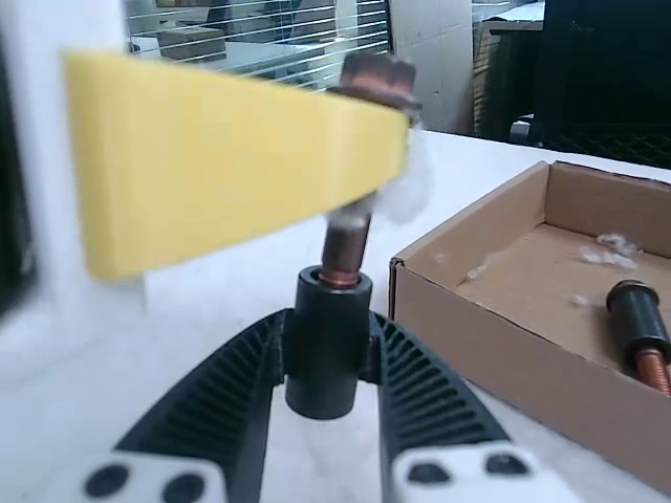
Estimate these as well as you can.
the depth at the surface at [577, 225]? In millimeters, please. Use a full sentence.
The distance from the camera to the surface at [577, 225] is 300 mm.

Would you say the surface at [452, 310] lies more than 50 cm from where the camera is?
no

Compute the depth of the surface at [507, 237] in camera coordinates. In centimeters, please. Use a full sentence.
Along the camera's viewing axis, the surface at [507, 237] is 28.5 cm out.

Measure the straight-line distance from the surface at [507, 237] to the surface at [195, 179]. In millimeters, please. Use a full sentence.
The real-world distance between the surface at [507, 237] and the surface at [195, 179] is approximately 252 mm.

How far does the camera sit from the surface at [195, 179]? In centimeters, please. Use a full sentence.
The z-distance from the camera to the surface at [195, 179] is 6.1 cm.

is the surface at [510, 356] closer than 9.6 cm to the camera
no

